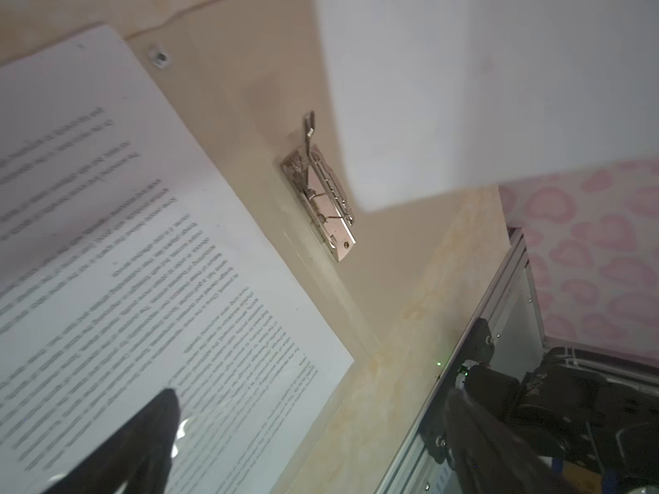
In the wrist cam, what up/down offset separates the end effector's pointing axis from the metal clip at (309, 173)?
=> Up 1.3 in
Along the tool's pointing axis, how far past the tip is the metal clip at (309, 173)?
=> Approx. 7.1 in
How far should the end effector advance along its axis to be level with the drawing sheet at (109, 283)?
=> Approx. 2.9 in
Check whether the end effector's approach axis comes within 2 in of the drawing sheet at (109, 283).
=> No
